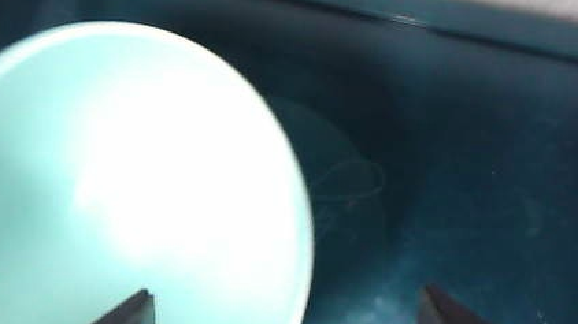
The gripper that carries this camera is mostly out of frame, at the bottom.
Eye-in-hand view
Q1. Tell me the gap between the fingertips and the bowl at pixel 100,245. (in centimetres) Round it. Number only.
A1. 11

